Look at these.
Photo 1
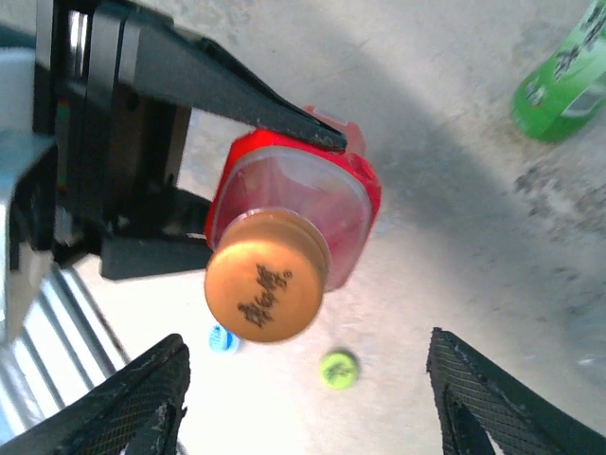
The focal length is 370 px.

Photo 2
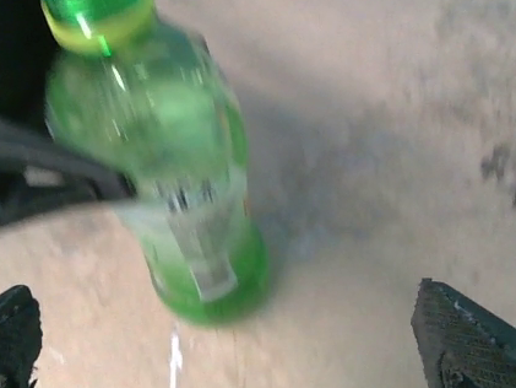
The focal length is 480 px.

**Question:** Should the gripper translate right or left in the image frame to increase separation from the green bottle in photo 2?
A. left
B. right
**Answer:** B.

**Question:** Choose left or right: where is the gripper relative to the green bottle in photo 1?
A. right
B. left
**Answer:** B.

